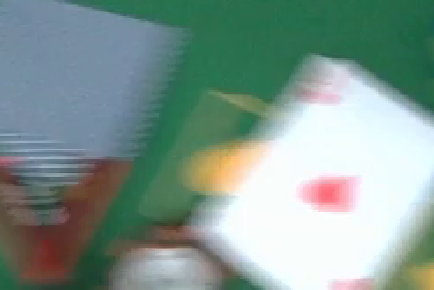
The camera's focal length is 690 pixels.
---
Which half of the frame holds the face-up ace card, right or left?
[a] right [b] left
a
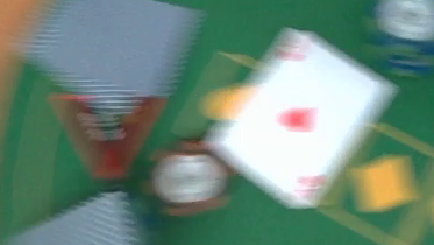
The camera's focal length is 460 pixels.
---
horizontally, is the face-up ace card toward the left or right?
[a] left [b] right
b
